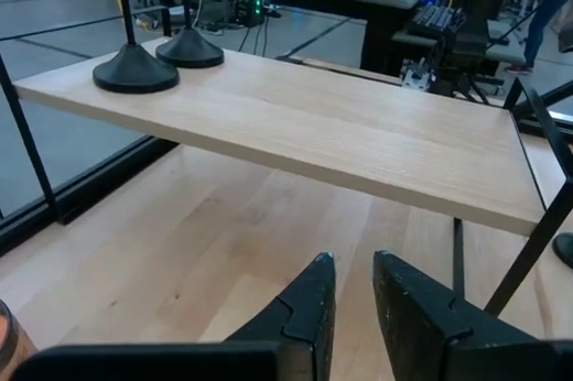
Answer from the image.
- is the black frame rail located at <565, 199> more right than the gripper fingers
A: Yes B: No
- A
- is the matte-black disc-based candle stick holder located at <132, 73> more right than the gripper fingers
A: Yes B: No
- B
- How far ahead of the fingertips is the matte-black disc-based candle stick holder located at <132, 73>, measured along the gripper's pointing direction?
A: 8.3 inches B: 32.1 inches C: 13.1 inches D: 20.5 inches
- A
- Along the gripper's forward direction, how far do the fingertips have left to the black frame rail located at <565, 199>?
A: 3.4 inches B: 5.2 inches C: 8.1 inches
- A
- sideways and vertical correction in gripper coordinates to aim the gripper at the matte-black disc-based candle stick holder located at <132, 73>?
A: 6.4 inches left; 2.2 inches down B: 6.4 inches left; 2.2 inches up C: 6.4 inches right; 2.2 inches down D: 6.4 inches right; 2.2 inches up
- B
